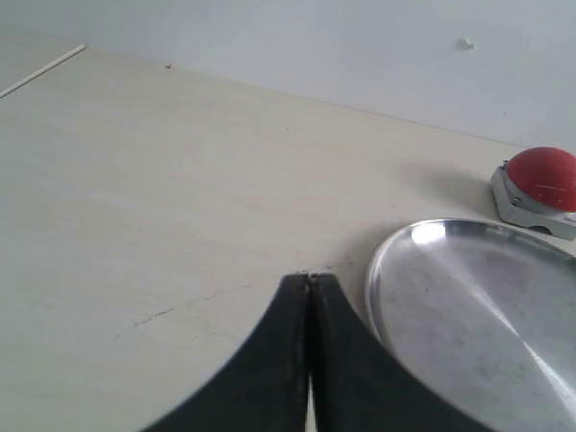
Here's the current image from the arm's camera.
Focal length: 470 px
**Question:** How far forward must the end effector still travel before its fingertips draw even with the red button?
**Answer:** Depth-wise, along the approach, the red button lies in front of the fingers by 363 mm.

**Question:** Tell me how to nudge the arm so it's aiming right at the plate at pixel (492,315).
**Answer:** The sideways and vertical offset from the gripper's axis to the plate is 150 mm to the right and 165 mm down.

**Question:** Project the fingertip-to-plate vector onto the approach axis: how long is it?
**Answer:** Measured along the approach axis, the fingertips are short of the plate by 225 mm.

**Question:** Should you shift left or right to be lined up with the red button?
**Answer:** Aligning the TCP with the red button requires a shift to the right.

